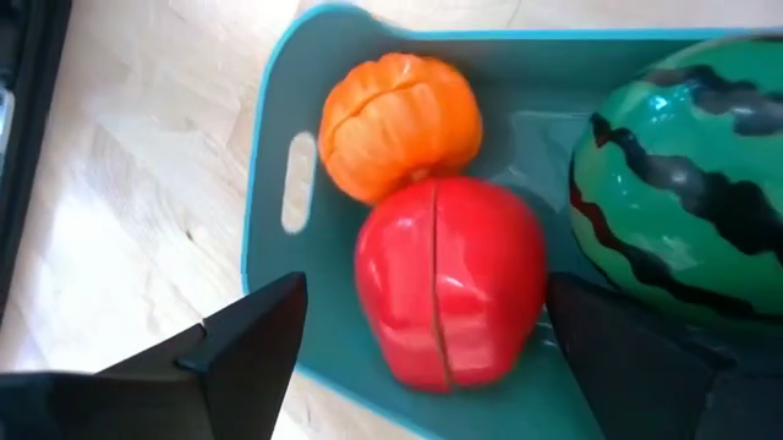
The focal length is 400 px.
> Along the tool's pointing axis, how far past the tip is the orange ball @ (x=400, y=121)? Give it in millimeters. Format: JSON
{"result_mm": 18}
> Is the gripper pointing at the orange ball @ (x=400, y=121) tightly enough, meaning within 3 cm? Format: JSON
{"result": false}
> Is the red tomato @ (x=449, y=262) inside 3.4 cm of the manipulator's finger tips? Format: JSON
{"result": true}
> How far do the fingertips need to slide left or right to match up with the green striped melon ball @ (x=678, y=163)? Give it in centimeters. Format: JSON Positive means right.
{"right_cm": 3.9}
